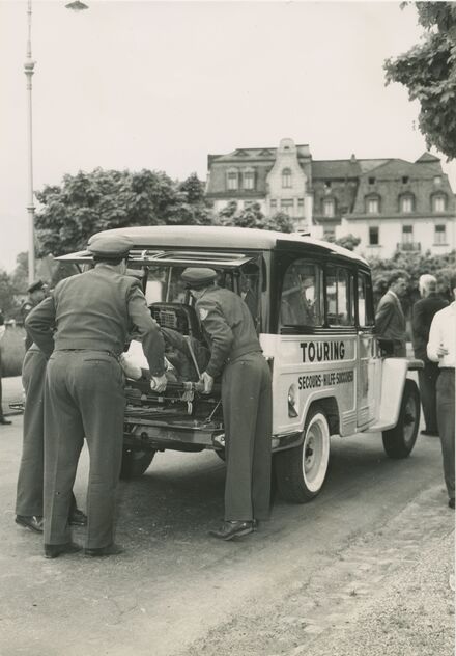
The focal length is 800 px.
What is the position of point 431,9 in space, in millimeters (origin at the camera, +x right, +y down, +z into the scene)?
(1685, -2628, 6613)

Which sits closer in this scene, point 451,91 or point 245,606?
point 245,606

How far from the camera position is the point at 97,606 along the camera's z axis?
4.43 meters

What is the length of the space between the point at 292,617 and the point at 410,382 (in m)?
5.29

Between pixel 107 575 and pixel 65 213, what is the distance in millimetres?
21344

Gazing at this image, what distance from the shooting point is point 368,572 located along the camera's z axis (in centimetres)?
516

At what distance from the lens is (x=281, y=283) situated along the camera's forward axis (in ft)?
20.8

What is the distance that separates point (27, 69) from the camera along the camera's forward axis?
1314 centimetres

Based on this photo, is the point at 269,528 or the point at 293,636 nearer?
the point at 293,636

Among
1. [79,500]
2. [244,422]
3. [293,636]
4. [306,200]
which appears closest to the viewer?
[293,636]

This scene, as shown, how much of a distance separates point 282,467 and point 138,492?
142 centimetres

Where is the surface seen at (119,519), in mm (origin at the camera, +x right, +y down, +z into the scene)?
(-852, 1504, 6285)

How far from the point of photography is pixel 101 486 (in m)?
5.23

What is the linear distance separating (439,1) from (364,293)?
2.97 m

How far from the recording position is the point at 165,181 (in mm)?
26094

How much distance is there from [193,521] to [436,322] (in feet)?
8.89

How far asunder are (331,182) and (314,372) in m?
73.3

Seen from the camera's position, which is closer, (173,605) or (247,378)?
(173,605)

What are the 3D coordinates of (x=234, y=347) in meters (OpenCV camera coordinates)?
(0.05, 0.14, 5.87)

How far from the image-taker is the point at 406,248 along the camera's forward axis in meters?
73.1

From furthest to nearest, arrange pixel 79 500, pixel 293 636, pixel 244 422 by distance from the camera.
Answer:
pixel 79 500 > pixel 244 422 > pixel 293 636

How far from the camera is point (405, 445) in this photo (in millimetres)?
9164

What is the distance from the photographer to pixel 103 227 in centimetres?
2489
